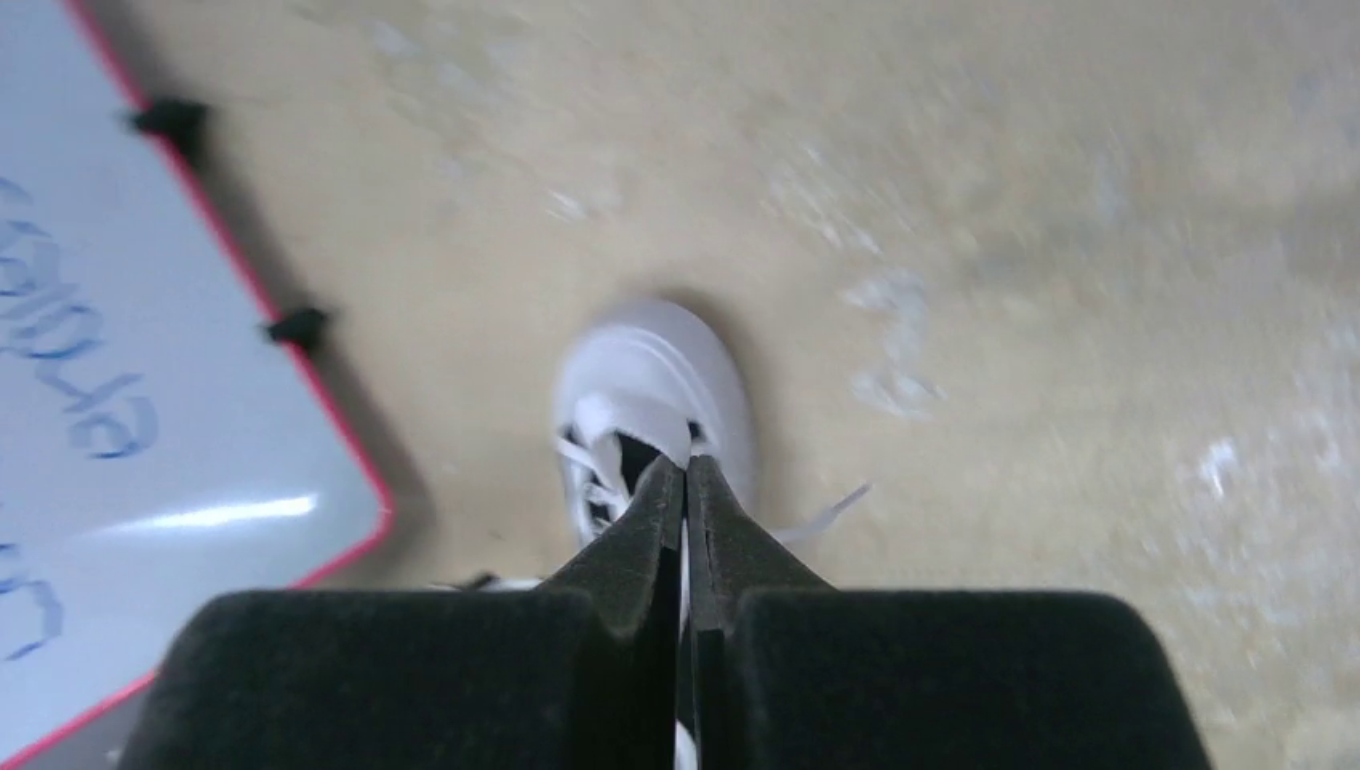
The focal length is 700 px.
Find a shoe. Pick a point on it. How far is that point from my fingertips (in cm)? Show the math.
Where the fingertips would meet: pixel (685, 468), depth ≈ 15.0 cm
Shoe: pixel (648, 401), depth ≈ 28.8 cm
Forward = object depth - fingertip depth = 28.8 - 15.0 = 13.8 cm
Right of the fingertips ≈ -1.7 cm
Down from the fingertips ≈ -1.3 cm
Total distance = sqrt(forward^2 + right^2 + down^2) = sqrt(13.8^2 + (-1.7)^2 + (-1.3)^2) = 14.0 cm
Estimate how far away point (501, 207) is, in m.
0.349
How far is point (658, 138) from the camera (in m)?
0.301
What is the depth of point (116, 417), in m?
0.388
